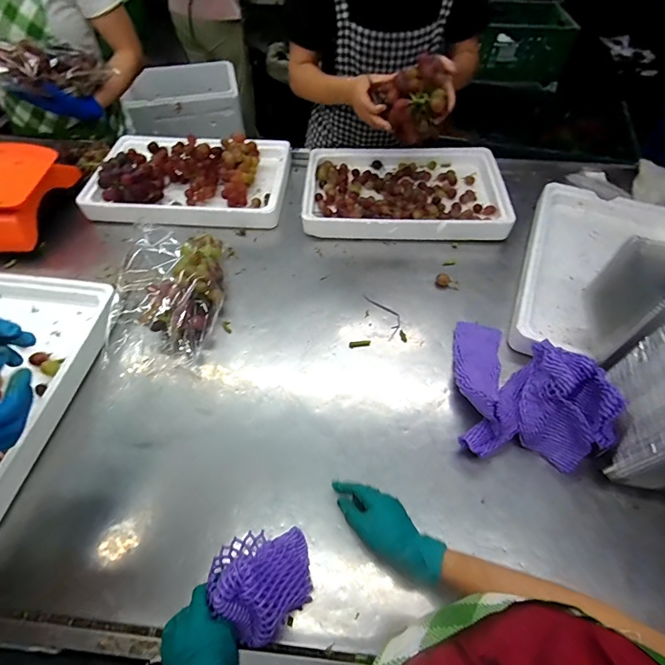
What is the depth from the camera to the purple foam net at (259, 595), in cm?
47.6
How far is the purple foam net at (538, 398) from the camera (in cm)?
59.0
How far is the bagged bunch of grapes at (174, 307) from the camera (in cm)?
72.7
